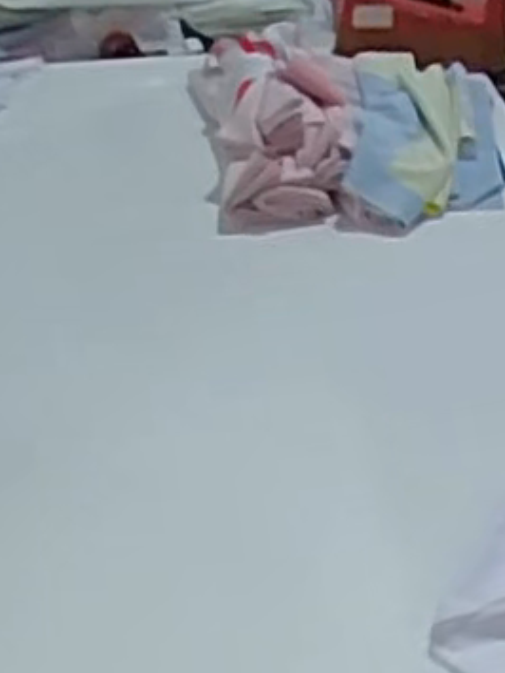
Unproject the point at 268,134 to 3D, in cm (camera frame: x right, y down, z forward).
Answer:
(1.5, -19.0, 113.7)

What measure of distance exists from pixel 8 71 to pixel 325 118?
455 millimetres

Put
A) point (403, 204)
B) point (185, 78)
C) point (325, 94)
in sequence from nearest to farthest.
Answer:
point (403, 204)
point (325, 94)
point (185, 78)

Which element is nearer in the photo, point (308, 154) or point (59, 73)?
point (308, 154)

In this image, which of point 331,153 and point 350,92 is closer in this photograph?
point 331,153

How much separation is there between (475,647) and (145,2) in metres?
1.063

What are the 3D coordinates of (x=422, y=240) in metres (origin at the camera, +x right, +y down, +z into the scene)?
(0.155, -0.088, 1.108)

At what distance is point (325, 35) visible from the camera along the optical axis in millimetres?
1578

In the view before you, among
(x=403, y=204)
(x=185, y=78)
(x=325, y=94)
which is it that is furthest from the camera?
(x=185, y=78)

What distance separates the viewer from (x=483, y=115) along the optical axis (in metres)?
1.210

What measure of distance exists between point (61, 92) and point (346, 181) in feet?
1.538

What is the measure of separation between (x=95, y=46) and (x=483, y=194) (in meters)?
0.629

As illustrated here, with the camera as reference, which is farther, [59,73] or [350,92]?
[59,73]

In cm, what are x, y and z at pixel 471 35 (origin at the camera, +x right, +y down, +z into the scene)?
(24.3, -33.4, 134.5)

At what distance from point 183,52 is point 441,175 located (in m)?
0.500

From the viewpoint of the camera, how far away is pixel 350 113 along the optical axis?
3.768 ft

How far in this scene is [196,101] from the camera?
4.384 feet

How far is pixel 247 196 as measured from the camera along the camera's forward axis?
109.5 cm

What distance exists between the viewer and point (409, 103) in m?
1.220

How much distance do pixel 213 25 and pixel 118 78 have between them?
16.7 centimetres

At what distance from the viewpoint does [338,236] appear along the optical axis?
1.105 meters

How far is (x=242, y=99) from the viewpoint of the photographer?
1145 mm

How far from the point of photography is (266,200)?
3.603 feet
